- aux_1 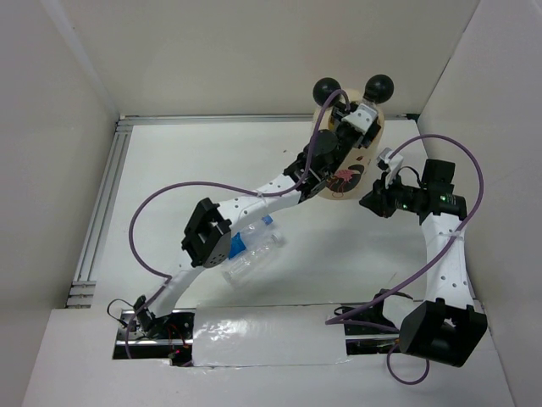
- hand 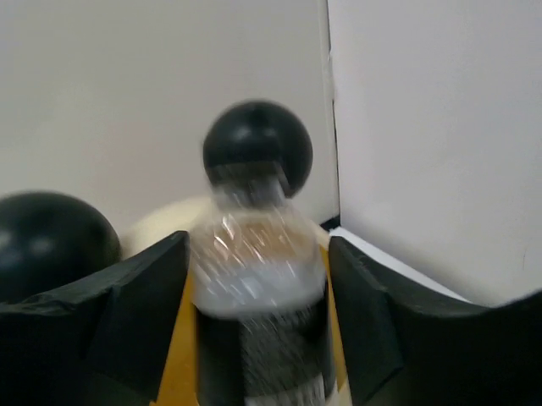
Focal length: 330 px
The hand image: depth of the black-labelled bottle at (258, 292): 116 millimeters
